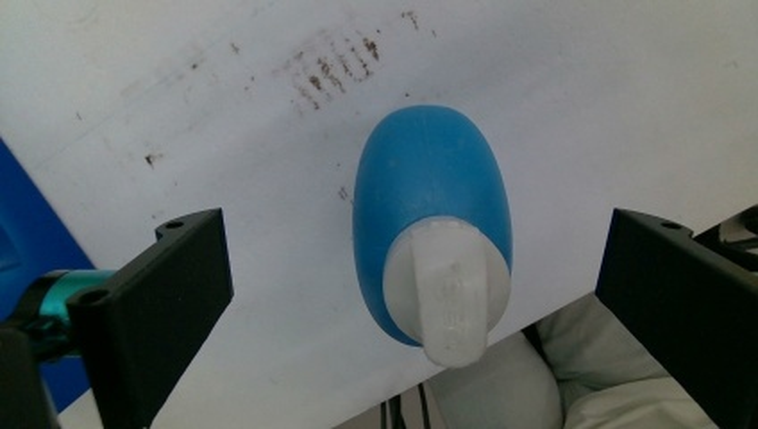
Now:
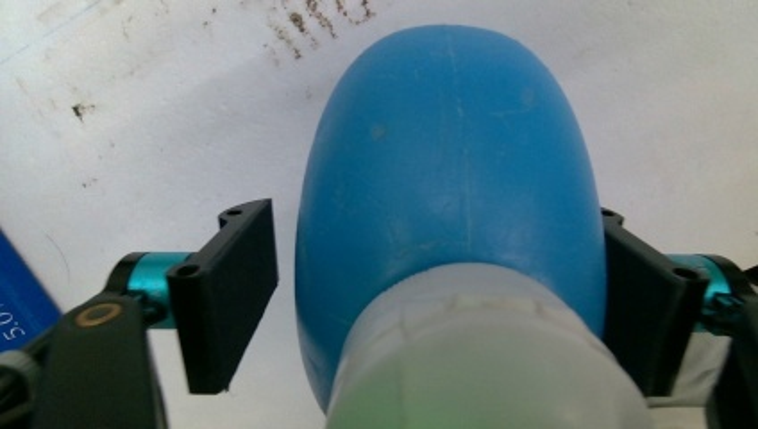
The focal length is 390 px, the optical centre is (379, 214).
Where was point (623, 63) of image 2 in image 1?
[560, 96]
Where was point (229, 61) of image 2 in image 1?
[265, 115]
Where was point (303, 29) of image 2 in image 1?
[319, 87]
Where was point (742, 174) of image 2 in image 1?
[661, 172]
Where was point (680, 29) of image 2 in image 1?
[599, 69]
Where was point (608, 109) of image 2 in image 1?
[554, 130]
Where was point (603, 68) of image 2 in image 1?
[546, 100]
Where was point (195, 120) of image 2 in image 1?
[240, 160]
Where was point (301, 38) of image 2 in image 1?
[318, 94]
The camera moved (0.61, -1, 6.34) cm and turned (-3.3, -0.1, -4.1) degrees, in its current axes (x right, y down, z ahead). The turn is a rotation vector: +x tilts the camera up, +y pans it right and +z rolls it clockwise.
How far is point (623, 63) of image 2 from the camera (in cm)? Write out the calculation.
Match in image 1: (560, 96)
Lens distortion: small
Corrected for the turn = (560, 96) rotated by (3.3, 0.1, 4.1) degrees = (573, 85)
Parallax in x = 573 - 623 = -50 px
Pixels from centre = 573 - 379 = 194 px
Depth = (focal length * move right - pixels from centre * move ahead) / parallax = (390 * 0.61 - 194 * 6.34) / (-50) = (237.9 - 1229.96) / (-50) = -992.06 / (-50) = 19.8 cm
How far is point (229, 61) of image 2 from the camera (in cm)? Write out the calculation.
Match in image 1: (265, 115)
Lens distortion: small
Corrected for the turn = (265, 115) rotated by (3.3, 0.1, 4.1) degrees = (272, 83)
Parallax in x = 272 - 229 = 43 px
Pixels from centre = 272 - 379 = -107 px
Depth = (focal length * move right - pixels from centre * move ahead) / parallax = (390 * 0.61 - (-107) * 6.34) / 43 = (237.9 - (-678.38)) / 43 = 916.28 / 43 = 21.3 cm
